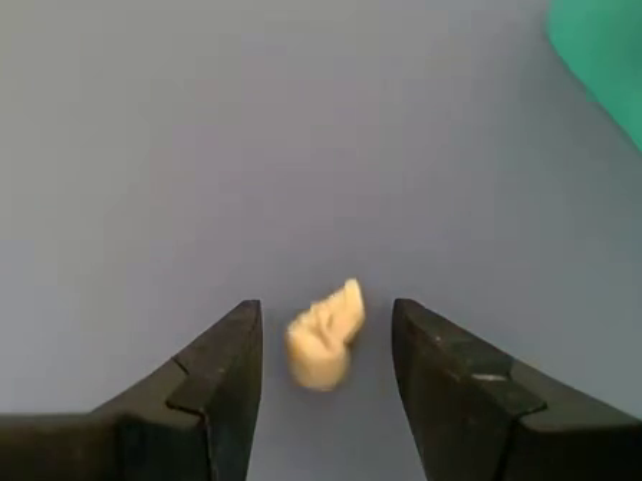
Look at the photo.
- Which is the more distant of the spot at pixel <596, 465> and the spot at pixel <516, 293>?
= spot at pixel <516, 293>
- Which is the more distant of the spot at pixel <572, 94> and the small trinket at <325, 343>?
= spot at pixel <572, 94>
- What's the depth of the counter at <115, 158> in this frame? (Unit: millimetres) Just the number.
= 124
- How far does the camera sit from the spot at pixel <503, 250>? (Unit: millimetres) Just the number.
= 120
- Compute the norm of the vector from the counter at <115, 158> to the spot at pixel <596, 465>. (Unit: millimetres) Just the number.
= 122
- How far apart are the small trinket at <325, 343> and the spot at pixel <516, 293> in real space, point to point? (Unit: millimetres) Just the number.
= 50
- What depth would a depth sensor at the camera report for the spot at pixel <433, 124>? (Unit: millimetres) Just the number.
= 126
